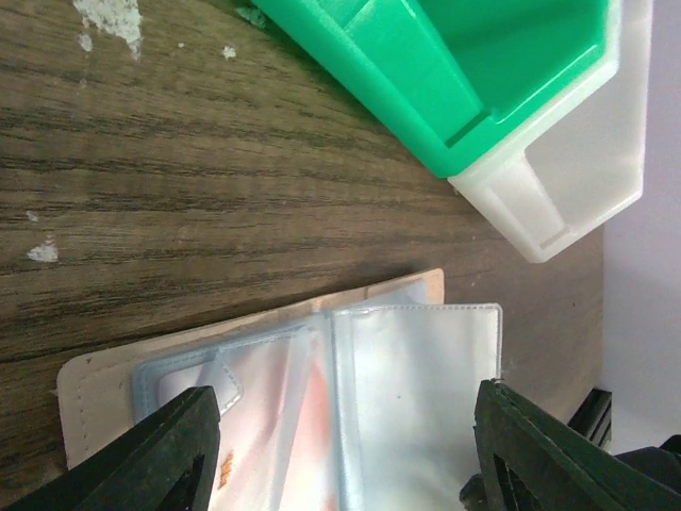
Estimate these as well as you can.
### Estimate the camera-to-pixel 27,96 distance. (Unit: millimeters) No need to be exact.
About 85 mm from the camera.

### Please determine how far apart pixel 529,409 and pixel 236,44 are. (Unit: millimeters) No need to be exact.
122 mm

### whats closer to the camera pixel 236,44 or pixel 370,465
Closer: pixel 236,44

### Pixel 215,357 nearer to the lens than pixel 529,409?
no

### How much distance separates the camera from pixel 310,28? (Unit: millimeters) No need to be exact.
Approximately 103 mm.

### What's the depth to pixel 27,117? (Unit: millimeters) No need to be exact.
I'd say 85 mm.

